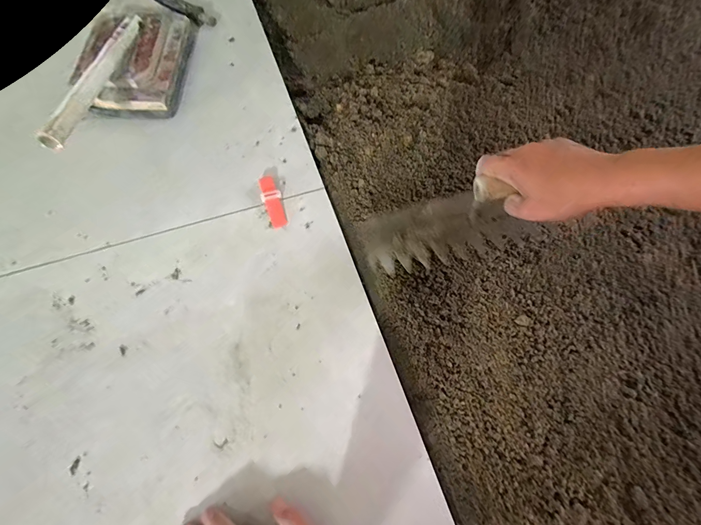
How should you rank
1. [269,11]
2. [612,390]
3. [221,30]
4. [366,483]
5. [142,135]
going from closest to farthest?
[366,483] < [612,390] < [142,135] < [221,30] < [269,11]

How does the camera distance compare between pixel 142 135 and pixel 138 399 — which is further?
pixel 142 135

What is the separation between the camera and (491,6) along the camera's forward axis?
0.737 meters

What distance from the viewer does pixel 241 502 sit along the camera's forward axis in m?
0.379

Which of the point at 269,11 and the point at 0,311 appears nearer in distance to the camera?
the point at 0,311

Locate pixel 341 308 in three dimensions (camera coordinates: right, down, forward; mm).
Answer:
(-11, 62, 469)

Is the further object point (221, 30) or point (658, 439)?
point (221, 30)

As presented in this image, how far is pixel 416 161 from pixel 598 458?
1.543ft

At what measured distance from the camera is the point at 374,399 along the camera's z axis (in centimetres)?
42.3

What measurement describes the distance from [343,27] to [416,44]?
16.1 centimetres

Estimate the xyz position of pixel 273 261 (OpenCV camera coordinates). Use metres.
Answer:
(-0.109, -0.002, 0.491)

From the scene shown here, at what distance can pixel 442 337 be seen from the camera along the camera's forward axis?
458 millimetres

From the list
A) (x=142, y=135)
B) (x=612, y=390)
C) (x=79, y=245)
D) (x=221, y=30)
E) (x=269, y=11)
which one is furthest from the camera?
(x=269, y=11)

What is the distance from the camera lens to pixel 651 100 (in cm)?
64.1

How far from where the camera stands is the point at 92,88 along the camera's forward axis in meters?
0.493

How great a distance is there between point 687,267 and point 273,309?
0.608 meters

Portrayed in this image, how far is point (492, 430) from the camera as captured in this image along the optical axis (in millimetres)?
414

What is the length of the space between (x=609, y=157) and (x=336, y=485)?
1.435ft

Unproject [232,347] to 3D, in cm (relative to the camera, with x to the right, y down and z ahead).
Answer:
(-15.2, 11.0, 44.8)

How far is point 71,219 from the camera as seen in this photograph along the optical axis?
513 mm

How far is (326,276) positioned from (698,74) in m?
0.849

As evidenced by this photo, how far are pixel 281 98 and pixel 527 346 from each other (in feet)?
1.854

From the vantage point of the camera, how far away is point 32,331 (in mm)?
445
